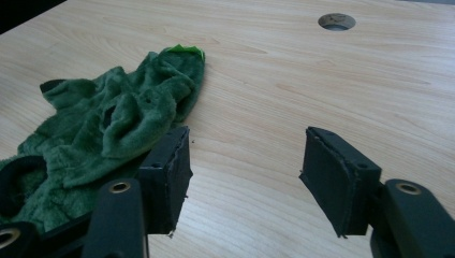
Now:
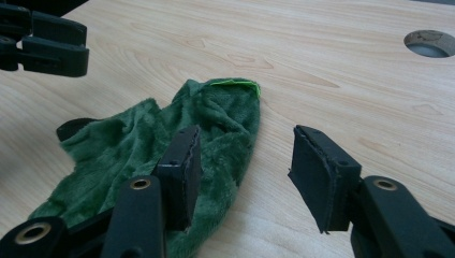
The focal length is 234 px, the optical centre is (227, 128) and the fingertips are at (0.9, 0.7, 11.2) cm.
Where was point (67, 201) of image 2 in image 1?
[49, 134]
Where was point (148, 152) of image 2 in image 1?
[115, 95]
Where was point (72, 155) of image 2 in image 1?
[53, 103]
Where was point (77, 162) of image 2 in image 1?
[58, 109]
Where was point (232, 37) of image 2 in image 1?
[188, 24]
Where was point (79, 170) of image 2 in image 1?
[60, 113]
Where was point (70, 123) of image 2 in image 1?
[51, 80]
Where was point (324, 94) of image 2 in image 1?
[255, 58]
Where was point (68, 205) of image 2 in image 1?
[51, 135]
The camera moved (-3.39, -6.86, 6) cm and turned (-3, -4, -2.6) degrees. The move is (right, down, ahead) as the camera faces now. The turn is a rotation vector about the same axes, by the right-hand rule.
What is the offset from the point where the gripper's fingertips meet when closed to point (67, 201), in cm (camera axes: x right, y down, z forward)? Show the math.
In image 1: (49, 134)
Lens distortion: small
With the camera's turn undone = (49, 134) rotated by (3, 4, 2.6) degrees = (74, 114)
Disparity in y = 114 - 201 = -87 px
Pixels from centre = 114 - 128 = -14 px
Depth = (focal length · move down - pixels from centre · move ahead) / disparity = (234 · (-6.86) - (-14) · 6) / (-87) = (-1605.24 - (-84)) / (-87) = -1521.24 / (-87) = 17.5 cm
Right of the camera ≈ -12.1 cm
Down from the camera ≈ 5.5 cm
From the fingertips = (right, down, depth) - fingertips = (-12.1, 5.5, 17.5) - (0.9, 0.7, 11.2) = (-13.0, 4.8, 6.3) cm
Between the fingers? no
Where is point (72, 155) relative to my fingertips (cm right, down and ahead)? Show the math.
In image 1: (53, 103)
Lens distortion: small
With the camera's turn undone = (53, 103) rotated by (3, 4, 2.6) degrees = (77, 85)
Disparity in y = 85 - 155 = -70 px
Pixels from centre = 85 - 128 = -43 px
Depth = (focal length · move down - pixels from centre · move ahead) / disparity = (234 · (-6.86) - (-43) · 6) / (-70) = (-1605.24 - (-258)) / (-70) = -1347.24 / (-70) = 19.2 cm
Right of the camera = (x - centre x) · depth / focal length = (72 - 227) · 19.2 / 234 = -12.7 cm
Down from the camera = (y - centre y) · depth / focal length = (155 - 128) · 19.2 / 234 = 2.2 cm
From the fingertips = (right, down, depth) - fingertips = (-12.7, 2.2, 19.2) - (0.9, 0.7, 11.2) = (-13.6, 1.5, 8.0) cm
Between the fingers? no
